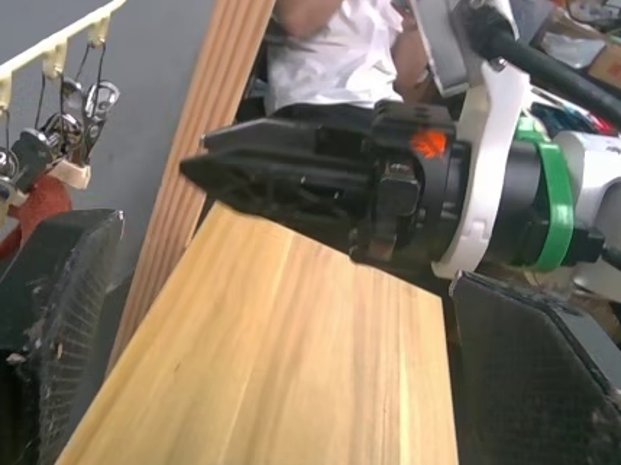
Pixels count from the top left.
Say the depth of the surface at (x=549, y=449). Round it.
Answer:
8 cm.
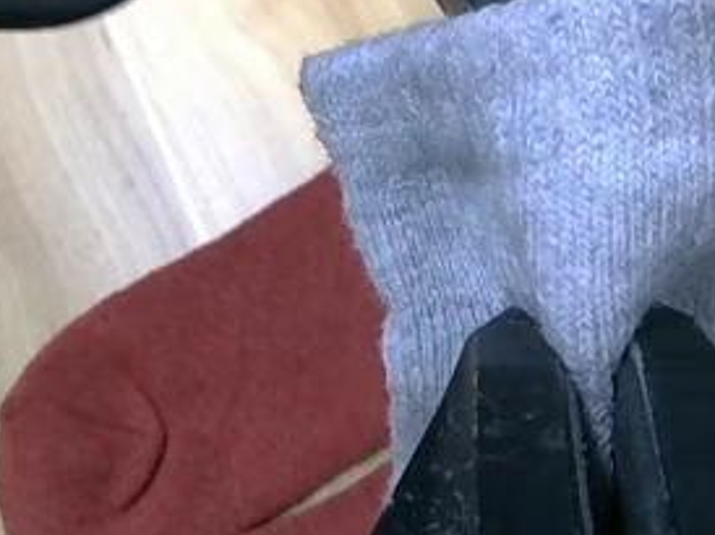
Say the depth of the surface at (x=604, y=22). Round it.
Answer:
8 cm.
